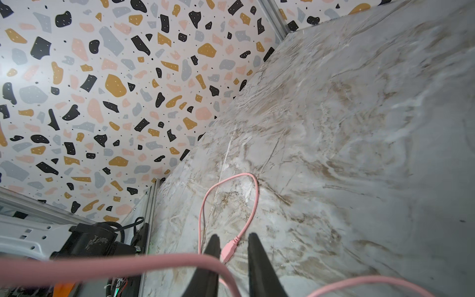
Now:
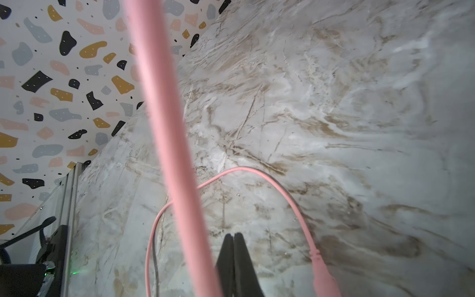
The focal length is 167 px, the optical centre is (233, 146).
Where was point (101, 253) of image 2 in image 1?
[167, 246]
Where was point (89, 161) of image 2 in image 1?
[164, 178]
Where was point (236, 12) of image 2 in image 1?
[275, 62]
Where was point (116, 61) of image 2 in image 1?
[186, 107]
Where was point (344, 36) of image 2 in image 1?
[354, 90]
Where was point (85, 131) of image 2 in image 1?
[164, 157]
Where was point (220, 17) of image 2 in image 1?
[263, 66]
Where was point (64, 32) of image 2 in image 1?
[159, 93]
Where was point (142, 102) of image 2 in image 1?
[201, 135]
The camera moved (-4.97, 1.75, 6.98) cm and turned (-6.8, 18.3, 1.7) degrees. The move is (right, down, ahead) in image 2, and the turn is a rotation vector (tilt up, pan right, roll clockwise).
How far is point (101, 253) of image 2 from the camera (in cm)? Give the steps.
Same point in image 1: (167, 246)
Lens distortion: small, but non-square pixels can throw off triangulation
Depth ~ 25.5 cm
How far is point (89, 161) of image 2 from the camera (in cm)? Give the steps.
Same point in image 1: (164, 178)
Lens distortion: small
Corrected for the turn = (164, 178) rotated by (6.8, -18.3, -1.7) degrees = (92, 166)
Parallax in y = 166 - 161 = 5 px, too small to triangulate
Depth ~ 51.4 cm
